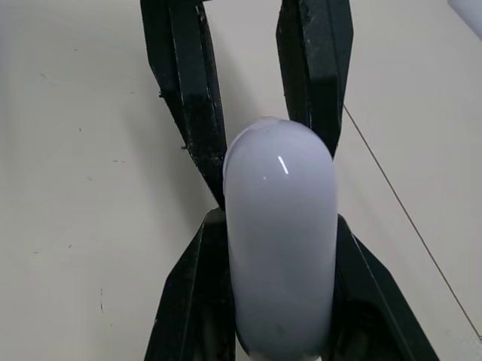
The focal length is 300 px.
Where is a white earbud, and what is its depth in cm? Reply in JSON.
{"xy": [280, 180], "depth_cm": 5.5}
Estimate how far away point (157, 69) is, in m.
0.072
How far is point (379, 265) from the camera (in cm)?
6.2
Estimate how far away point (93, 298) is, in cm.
13.3
